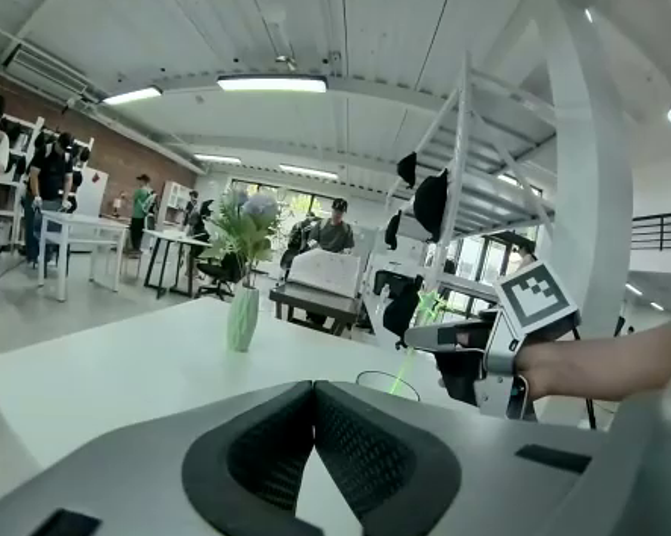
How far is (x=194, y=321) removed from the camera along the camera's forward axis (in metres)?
0.492

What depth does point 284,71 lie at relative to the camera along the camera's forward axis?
2362mm

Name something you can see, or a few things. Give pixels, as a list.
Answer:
- stick (402, 373)

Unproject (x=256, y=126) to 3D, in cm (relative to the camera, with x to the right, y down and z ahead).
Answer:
(-150.7, -282.9, 396.0)

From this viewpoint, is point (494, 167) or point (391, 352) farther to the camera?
point (494, 167)

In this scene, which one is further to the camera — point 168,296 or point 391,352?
point 168,296

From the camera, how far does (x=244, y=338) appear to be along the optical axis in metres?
0.408

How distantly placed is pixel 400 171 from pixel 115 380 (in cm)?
187.1

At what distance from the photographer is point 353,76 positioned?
2318mm

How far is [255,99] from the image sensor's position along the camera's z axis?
3046 millimetres

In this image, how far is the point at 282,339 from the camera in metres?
0.554

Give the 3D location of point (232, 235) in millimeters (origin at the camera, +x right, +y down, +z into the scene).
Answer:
(-188, -61, 392)

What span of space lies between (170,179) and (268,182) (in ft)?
7.796

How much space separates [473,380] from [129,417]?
15.86 inches

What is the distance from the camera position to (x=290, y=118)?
3.561 m

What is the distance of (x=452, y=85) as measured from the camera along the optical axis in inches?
80.96

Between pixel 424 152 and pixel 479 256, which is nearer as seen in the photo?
pixel 424 152

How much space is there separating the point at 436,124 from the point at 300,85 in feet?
5.558
